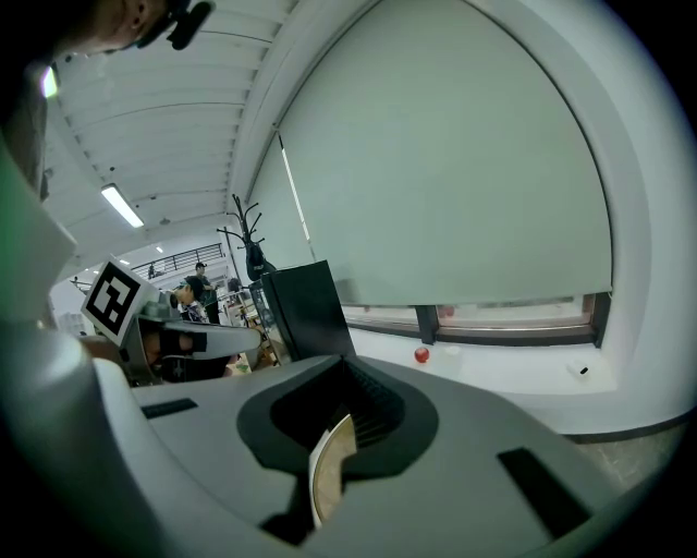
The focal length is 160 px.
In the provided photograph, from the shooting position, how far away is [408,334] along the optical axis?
1.027m

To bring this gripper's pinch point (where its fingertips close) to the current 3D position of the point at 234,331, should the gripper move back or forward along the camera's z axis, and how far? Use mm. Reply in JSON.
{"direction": "forward", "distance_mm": 37}

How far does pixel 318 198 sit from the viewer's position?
1.144m

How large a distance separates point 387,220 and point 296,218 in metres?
0.963

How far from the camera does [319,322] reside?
34.25 inches

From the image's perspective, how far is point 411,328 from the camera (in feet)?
3.400

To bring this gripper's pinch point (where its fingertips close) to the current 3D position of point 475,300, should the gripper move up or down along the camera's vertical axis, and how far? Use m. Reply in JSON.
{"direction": "down", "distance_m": 0.042}

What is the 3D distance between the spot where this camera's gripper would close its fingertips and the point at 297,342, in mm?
756

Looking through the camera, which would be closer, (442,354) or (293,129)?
(442,354)

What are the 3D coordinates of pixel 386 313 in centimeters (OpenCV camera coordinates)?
(32.9, 31.1, 141.8)

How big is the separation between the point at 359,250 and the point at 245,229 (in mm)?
878

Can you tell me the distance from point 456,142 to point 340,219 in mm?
768

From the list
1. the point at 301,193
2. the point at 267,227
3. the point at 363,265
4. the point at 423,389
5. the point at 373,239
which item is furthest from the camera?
the point at 267,227

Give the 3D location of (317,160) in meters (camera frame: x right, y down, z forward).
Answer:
(-0.224, -0.843, 1.033)

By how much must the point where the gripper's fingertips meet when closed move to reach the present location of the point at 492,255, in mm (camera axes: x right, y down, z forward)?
(560, -139, 407)

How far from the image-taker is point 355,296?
1.162 meters

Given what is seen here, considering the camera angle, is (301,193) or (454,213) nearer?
(454,213)

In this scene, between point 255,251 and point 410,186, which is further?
point 255,251

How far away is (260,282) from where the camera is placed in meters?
0.721

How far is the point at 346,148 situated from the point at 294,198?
730mm

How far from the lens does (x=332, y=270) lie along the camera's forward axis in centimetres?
126.3

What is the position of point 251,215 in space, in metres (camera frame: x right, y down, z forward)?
(-1.693, -1.090, 2.528)

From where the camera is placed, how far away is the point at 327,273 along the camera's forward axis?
944mm

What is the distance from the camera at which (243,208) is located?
2.568 meters

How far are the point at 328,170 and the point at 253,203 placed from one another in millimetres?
1964

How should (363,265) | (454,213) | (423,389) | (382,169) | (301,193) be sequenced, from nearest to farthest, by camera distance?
1. (423,389)
2. (454,213)
3. (382,169)
4. (363,265)
5. (301,193)

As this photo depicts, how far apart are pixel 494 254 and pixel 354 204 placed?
757 millimetres
